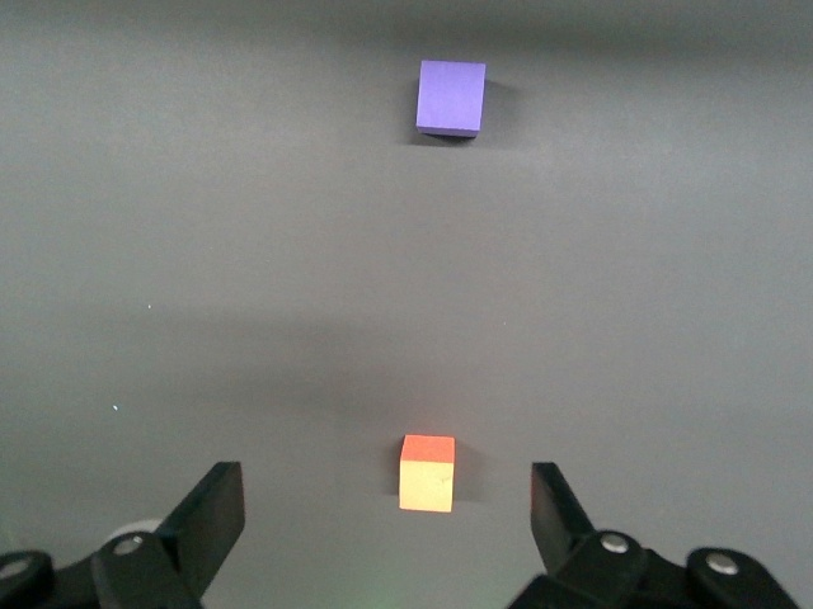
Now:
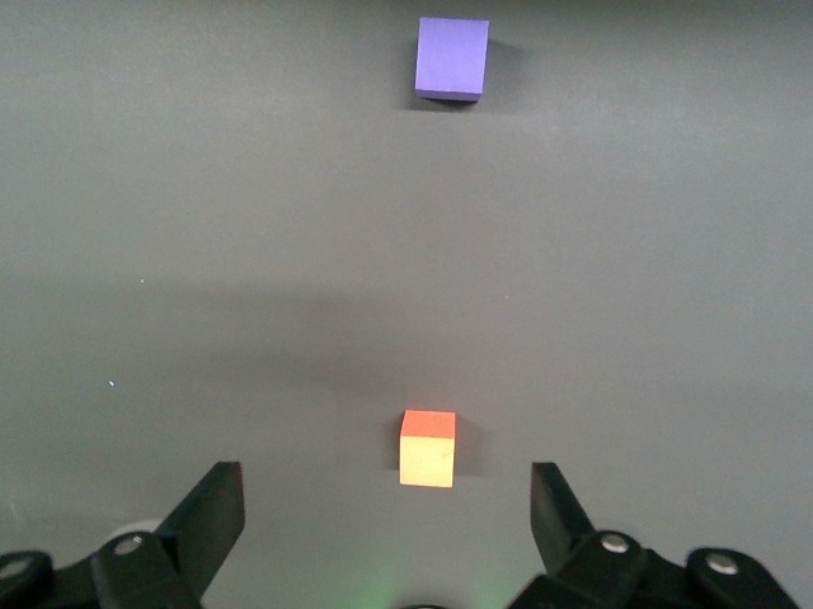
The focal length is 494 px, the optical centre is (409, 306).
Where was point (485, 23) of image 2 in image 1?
[482, 66]
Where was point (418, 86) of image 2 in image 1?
[419, 123]
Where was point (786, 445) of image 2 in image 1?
[782, 471]
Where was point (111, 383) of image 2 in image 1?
[114, 407]
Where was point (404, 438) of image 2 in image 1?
[404, 462]
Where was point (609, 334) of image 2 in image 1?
[604, 360]
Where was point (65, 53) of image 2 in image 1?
[84, 91]
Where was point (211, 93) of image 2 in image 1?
[222, 128]
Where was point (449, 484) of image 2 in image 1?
[448, 508]
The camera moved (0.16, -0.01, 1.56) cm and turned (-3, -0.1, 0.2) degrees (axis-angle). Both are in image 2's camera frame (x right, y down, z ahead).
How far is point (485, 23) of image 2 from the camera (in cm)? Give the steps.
Match in image 1: (482, 66)
Lens distortion: small
Without the rotation = (482, 66) rotated by (3, 0.1, -0.2) degrees = (484, 33)
Shift in y = 33 - 23 = 10 px
Pixels from centre = 33 - 306 = -273 px
Depth = (focal length * move down - pixels from centre * move ahead) / shift = (494 * (-0.01) - (-273) * 1.56) / 10 = (-4.94 - (-425.88)) / 10 = 420.94 / 10 = 42.1 cm
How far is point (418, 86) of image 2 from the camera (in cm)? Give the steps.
Match in image 1: (419, 123)
Lens distortion: small
Without the rotation = (419, 123) rotated by (3, 0.1, -0.2) degrees = (419, 93)
Shift in y = 93 - 86 = 7 px, too small to triangulate
Depth by eye: about 43.9 cm
